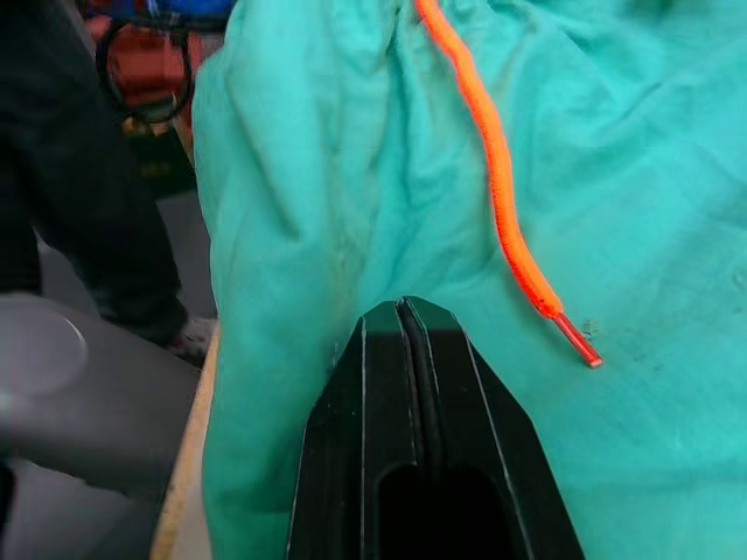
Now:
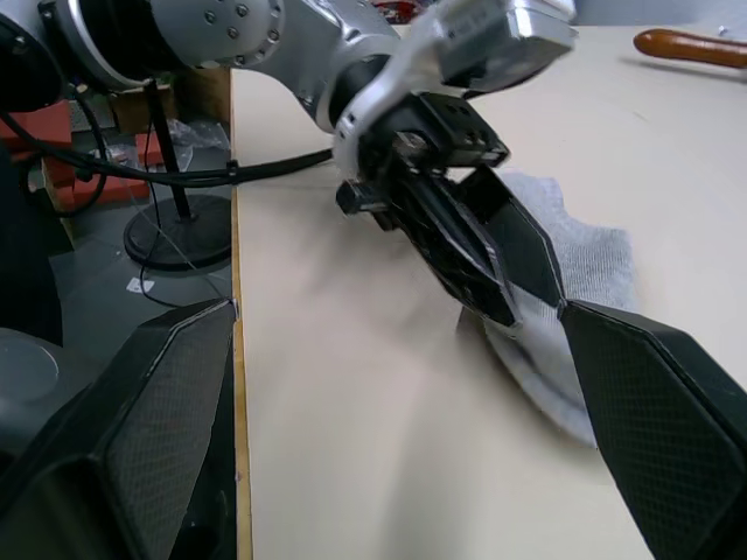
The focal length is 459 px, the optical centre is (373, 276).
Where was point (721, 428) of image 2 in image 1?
on the gripper
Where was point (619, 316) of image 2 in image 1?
on the gripper
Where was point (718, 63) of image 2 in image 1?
out of view
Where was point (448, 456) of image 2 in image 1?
out of view
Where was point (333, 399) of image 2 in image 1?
out of view
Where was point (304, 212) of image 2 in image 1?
hidden
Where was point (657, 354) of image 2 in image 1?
on the gripper
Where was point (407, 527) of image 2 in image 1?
out of view
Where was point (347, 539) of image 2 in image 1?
out of view
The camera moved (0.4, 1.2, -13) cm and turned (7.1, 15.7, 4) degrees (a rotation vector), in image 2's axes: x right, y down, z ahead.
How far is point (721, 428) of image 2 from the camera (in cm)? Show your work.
Match in image 1: it moves with the camera, so can't triangulate
Depth ≈ 5.8 cm
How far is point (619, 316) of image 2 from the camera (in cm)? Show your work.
Match in image 1: it moves with the camera, so can't triangulate
Depth ≈ 8.4 cm
